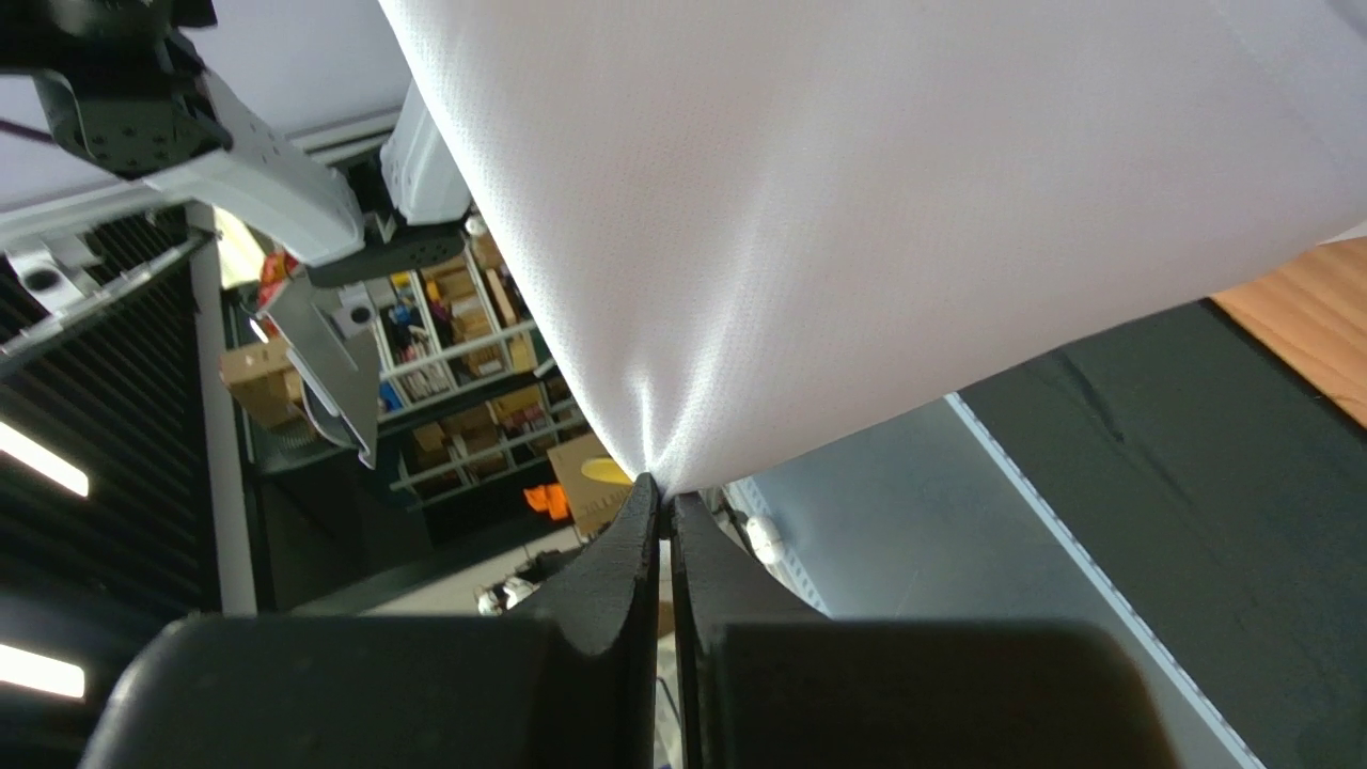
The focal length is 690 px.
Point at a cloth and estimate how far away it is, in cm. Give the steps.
Pixel: (828, 199)
Endpoints: (500, 246), (1309, 246)
Size in pixels = 1309 − 500 = 809 px
Physical size ≈ 16.8 cm
Distance = focal length × physical size ÷ size in pixels = 690 × 16.8 ÷ 809 = 14.3 cm
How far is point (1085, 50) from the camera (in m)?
0.137
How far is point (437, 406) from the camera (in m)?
4.462
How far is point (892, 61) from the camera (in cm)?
13.9
